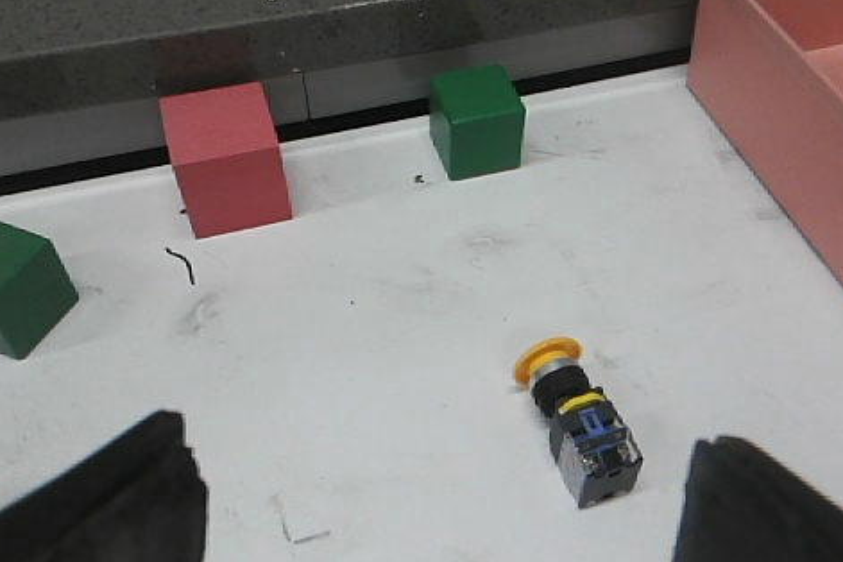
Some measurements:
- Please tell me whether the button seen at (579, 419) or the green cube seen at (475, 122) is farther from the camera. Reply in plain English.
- It's the green cube.
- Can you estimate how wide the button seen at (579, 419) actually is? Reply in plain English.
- 3.3 centimetres
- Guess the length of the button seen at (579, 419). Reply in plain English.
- 8.0 centimetres or so.
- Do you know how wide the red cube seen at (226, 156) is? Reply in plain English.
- Just about 5.7 centimetres.
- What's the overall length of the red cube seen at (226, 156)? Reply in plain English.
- Estimated 8.2 centimetres.
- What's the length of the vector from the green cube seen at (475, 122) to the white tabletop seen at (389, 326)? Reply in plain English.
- They're about 13.6 centimetres apart.
